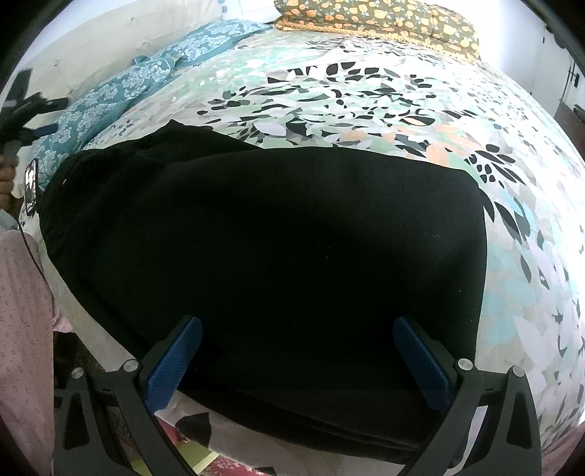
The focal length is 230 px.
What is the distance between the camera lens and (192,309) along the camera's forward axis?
116 mm

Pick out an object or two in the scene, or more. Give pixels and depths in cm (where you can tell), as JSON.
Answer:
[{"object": "teal patterned blanket", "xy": [146, 76]}, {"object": "orange-flowered pillow", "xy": [384, 16]}, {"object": "patterned floor", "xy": [229, 468]}, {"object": "black pants", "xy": [277, 238], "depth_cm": 12.4}, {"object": "floral bedspread", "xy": [365, 91], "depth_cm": 27.5}]

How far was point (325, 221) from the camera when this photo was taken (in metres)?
0.120

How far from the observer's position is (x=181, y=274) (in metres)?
0.125

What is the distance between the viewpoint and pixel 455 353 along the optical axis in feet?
0.272

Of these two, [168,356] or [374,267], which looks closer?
[168,356]

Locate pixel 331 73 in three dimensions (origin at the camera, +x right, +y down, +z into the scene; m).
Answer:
(0.069, -0.342, 0.331)

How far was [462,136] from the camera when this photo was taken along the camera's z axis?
201 millimetres

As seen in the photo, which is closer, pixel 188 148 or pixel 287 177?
pixel 287 177

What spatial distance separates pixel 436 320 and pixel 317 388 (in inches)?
2.63

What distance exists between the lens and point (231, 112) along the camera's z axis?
0.911 ft

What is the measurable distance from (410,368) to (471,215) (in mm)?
95

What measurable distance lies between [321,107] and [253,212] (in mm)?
217

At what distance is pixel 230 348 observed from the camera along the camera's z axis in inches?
4.12

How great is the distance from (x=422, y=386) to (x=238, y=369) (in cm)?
8.5

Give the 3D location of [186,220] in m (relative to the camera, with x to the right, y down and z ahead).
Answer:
(-0.073, -0.021, 0.139)

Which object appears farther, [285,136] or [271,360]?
[285,136]

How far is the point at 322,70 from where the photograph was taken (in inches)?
13.34
